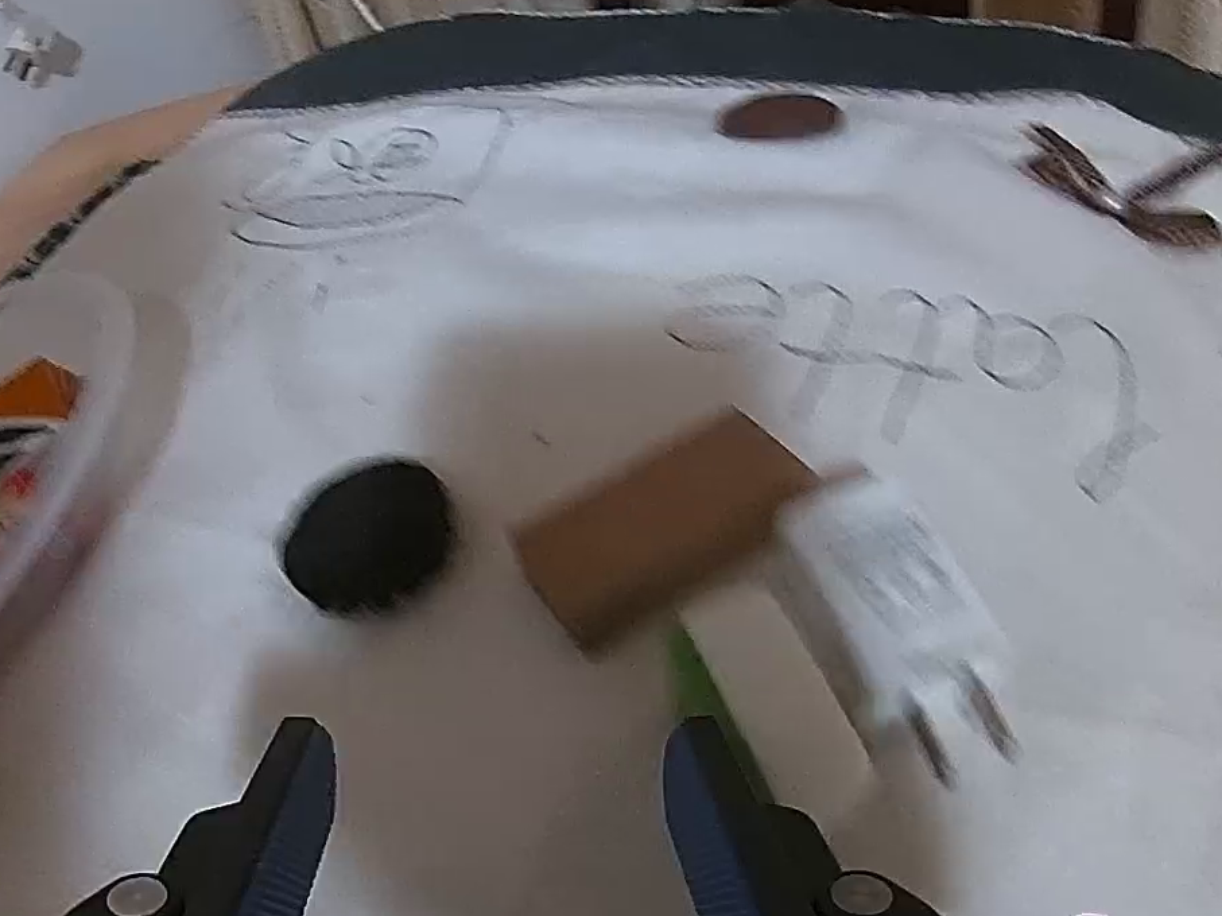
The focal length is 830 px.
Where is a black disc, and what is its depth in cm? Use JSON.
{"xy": [364, 538], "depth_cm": 18.5}
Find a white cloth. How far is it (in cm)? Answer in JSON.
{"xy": [1174, 720], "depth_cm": 11.6}
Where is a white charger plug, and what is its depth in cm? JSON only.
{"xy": [889, 610], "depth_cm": 13.0}
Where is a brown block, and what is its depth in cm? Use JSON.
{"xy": [663, 516], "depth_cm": 16.4}
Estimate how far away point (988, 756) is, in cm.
12.6
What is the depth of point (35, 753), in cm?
18.1
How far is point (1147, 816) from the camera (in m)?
0.11
